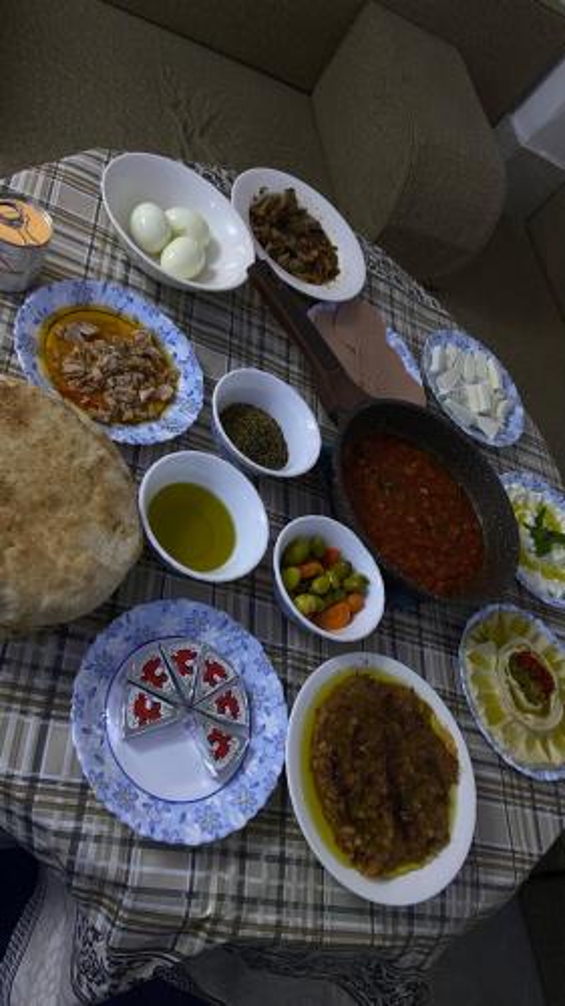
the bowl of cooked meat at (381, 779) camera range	105 cm
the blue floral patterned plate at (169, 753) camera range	98 cm
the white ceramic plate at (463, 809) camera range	107 cm
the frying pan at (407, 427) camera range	128 cm
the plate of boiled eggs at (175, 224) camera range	128 cm
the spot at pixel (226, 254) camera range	133 cm
